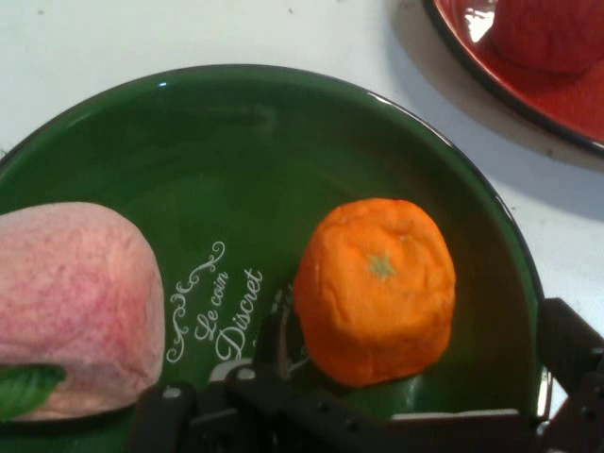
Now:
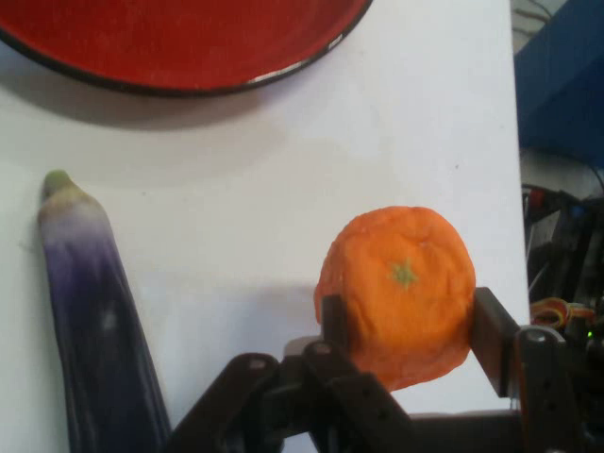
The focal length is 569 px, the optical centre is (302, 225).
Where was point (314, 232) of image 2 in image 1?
out of view
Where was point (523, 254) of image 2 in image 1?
out of view
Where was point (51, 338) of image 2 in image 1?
out of view
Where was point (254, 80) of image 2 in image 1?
out of view
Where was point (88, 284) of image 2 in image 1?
out of view
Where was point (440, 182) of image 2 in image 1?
out of view
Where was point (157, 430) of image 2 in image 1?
out of view
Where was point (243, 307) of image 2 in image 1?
out of view
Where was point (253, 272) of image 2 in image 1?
out of view
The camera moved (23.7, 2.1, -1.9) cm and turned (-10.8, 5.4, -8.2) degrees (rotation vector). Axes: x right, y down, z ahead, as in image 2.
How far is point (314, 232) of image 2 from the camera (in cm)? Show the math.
In image 1: out of view, so can't triangulate
Depth ≈ 30.2 cm
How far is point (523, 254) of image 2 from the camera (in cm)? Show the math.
In image 1: out of view, so can't triangulate
Depth ≈ 32.6 cm
